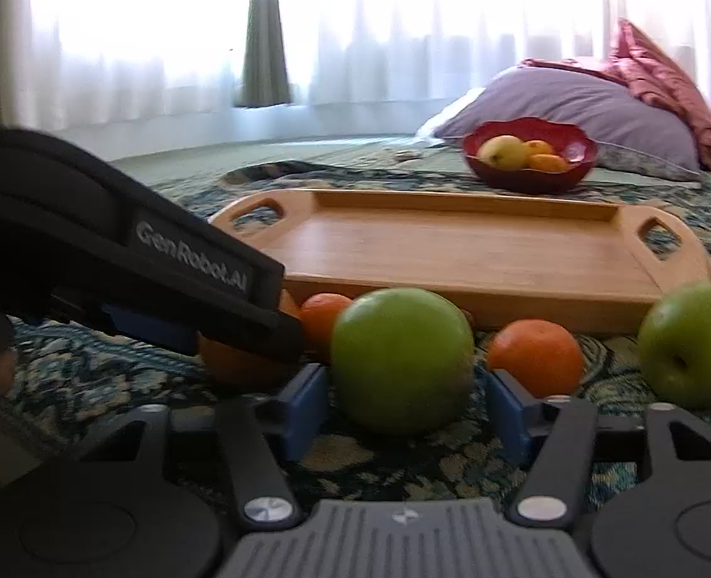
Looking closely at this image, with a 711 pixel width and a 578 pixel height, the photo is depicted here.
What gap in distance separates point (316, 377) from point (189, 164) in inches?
46.07

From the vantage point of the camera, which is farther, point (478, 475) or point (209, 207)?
point (209, 207)

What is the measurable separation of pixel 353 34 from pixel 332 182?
1379 millimetres

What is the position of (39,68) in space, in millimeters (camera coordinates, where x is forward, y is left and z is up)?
(948, 876, 566)

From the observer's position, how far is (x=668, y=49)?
1.303 metres

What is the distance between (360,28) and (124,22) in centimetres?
95.5

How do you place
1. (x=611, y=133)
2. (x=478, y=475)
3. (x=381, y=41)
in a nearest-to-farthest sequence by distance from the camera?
(x=478, y=475) < (x=611, y=133) < (x=381, y=41)

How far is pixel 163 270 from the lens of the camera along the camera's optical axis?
9.1 cm

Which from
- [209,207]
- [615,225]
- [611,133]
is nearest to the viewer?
[615,225]

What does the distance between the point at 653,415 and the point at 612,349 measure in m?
0.148

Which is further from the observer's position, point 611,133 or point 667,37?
point 667,37

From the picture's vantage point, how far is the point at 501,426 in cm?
10.7

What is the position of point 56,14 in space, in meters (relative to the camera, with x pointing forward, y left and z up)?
(0.949, 0.872, 0.737)

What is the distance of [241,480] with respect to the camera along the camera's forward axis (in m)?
0.067

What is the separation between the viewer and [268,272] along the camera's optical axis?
0.120m

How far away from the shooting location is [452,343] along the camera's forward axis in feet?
0.525

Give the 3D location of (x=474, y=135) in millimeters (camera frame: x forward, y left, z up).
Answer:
(738, -195, 256)

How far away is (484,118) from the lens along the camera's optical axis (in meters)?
1.091

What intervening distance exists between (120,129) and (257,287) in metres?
1.508

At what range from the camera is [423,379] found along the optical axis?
0.506ft

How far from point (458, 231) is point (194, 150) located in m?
1.447

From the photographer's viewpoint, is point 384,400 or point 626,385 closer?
point 384,400

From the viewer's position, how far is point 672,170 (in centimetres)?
77.8
